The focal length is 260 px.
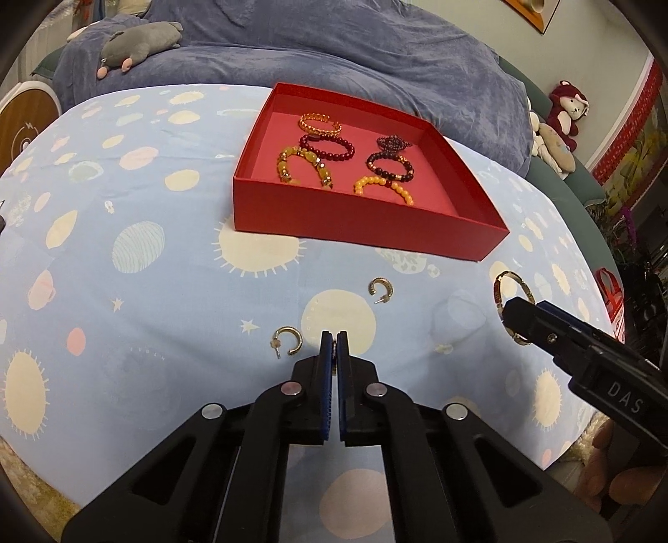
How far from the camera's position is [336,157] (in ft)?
0.877

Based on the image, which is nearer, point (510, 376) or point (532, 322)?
point (532, 322)

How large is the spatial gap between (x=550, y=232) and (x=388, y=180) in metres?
0.417

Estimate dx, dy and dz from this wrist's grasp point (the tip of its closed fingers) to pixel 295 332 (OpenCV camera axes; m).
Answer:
(-0.024, 0.002, 0.022)

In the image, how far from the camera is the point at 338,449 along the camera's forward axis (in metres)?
0.119

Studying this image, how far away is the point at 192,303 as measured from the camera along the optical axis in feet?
0.468

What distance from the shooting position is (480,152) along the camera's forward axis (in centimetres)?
88.7

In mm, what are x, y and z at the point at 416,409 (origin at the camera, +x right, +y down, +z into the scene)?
(25, 42, 68)

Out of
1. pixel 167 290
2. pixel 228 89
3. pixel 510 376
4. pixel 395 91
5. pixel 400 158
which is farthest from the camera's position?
pixel 395 91

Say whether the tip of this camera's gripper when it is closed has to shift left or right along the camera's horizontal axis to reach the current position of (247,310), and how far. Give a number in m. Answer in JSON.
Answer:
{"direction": "left", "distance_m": 0.053}

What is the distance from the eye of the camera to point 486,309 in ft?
0.688

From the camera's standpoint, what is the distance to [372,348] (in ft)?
0.525

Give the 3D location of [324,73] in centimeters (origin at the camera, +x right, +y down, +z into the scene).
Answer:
(-3.4, -67.8, 68.9)

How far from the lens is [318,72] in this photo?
684mm

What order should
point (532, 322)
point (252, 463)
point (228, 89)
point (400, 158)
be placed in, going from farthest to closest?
point (228, 89)
point (400, 158)
point (532, 322)
point (252, 463)

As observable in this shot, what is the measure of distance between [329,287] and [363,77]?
3.008 feet

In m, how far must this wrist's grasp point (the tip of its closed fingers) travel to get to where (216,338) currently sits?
0.069

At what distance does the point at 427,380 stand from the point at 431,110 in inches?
38.99

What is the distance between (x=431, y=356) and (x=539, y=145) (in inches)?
76.82

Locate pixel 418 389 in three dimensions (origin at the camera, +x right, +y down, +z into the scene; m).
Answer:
(0.055, 0.078, 0.151)

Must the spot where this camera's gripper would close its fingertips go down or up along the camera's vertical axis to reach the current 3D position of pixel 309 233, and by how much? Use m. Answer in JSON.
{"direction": "up", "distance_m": 0.063}

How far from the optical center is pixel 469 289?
217 mm

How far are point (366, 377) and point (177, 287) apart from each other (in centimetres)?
12.9

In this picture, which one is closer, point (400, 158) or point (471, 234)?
point (471, 234)

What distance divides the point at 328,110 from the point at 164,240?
0.931 feet

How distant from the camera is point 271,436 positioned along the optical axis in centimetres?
5.7

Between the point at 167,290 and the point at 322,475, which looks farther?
the point at 167,290
